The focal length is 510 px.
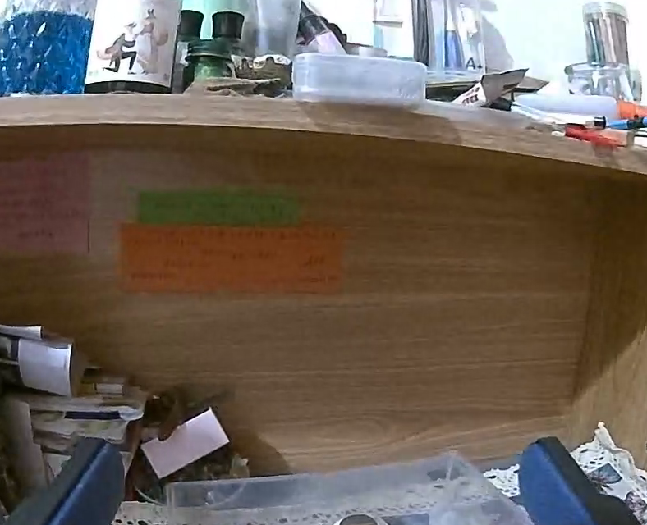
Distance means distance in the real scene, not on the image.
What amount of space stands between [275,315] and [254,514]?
0.19 m

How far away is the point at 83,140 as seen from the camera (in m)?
0.30

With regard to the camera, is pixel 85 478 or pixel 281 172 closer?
pixel 85 478

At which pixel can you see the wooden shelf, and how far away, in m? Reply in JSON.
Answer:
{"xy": [240, 114], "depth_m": 0.232}

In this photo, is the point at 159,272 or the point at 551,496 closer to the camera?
the point at 551,496

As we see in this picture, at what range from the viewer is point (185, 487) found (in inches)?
13.95

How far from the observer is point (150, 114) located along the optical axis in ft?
0.73

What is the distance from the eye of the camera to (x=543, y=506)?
0.303ft

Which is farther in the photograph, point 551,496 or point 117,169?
point 117,169

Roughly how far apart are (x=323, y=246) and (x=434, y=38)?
22.6cm

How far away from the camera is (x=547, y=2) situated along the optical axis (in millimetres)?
508

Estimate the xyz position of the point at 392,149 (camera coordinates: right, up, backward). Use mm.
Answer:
(43, 71, -311)

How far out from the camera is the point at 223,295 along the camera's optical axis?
462mm

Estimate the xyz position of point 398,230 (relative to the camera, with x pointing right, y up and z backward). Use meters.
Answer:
(0.073, 0.032, -0.491)

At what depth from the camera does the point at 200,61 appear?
0.27 metres

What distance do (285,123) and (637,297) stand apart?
44.4 centimetres

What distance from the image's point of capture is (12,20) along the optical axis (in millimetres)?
226

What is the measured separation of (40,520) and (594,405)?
1.993ft
